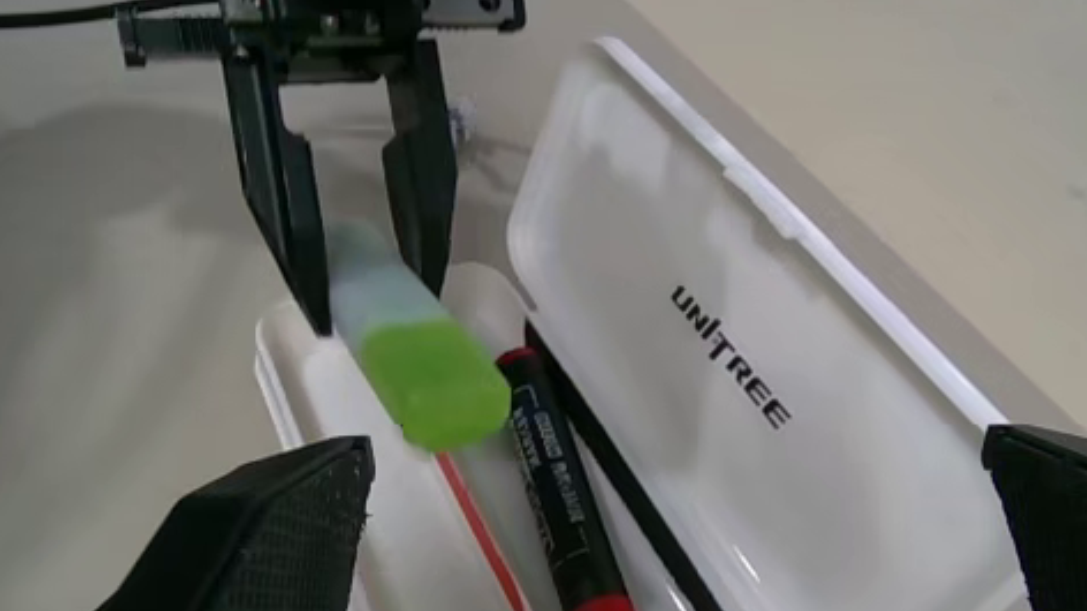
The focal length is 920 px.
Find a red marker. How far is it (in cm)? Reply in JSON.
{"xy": [574, 542], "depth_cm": 24.5}
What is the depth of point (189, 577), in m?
0.065
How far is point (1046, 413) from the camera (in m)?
0.344
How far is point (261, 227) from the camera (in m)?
0.230
